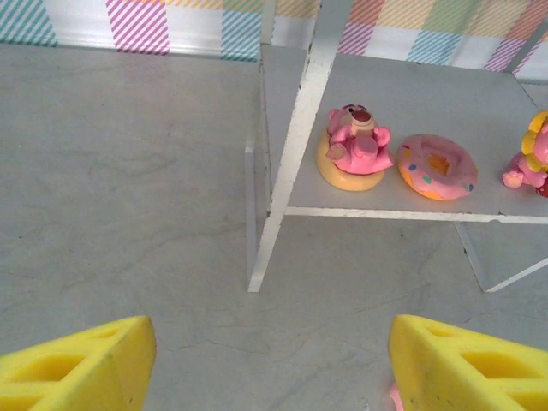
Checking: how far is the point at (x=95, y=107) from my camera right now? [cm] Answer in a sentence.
The point at (x=95, y=107) sits 47.7cm from the camera.
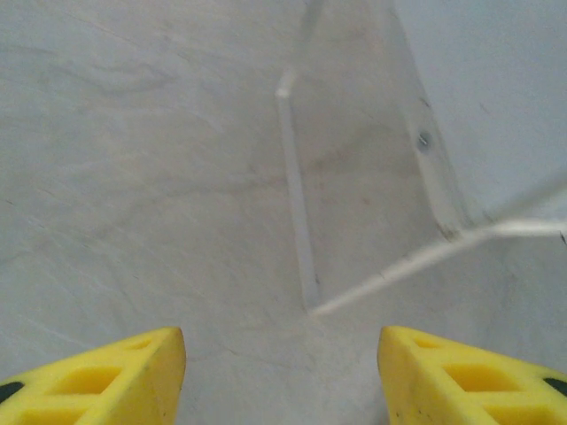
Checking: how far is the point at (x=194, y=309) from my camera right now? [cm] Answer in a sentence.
The point at (x=194, y=309) sits 23.2cm from the camera.
